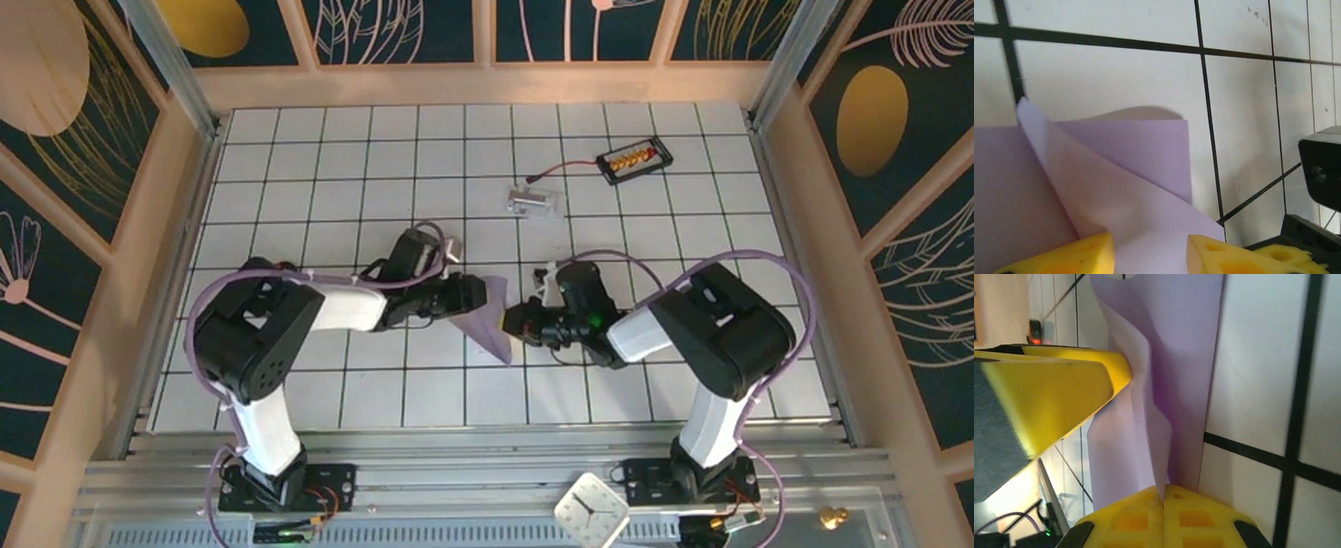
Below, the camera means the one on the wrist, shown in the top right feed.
depth of the paper seen at 1151,246
(in centimetres) Just the number. Answer: 11.5
